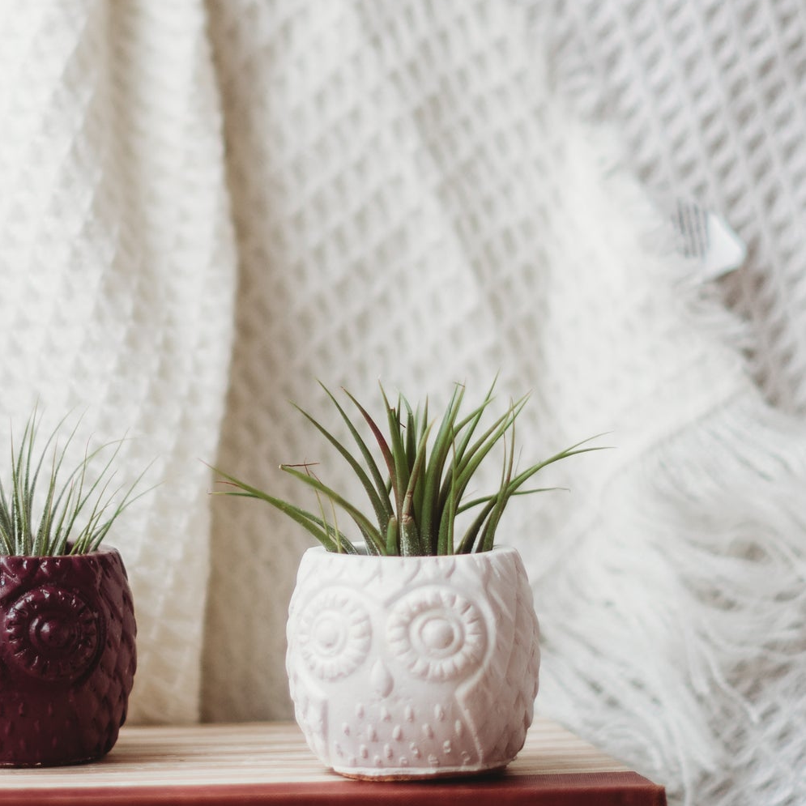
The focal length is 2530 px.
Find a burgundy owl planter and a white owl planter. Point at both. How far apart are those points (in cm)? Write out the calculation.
Burgundy owl planter: pixel (11, 655), depth ≈ 63.6 cm
White owl planter: pixel (413, 663), depth ≈ 62.2 cm
Gap across the image ≈ 10.0 cm
Depth gap = 63.6 - 62.2 = 1.4 cm
Total distance = √(gap across the image² + depth gap²) = √(10.0² + 1.4²) = 10.1 cm
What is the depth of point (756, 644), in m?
0.714
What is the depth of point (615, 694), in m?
0.721
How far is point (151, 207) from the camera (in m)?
0.736
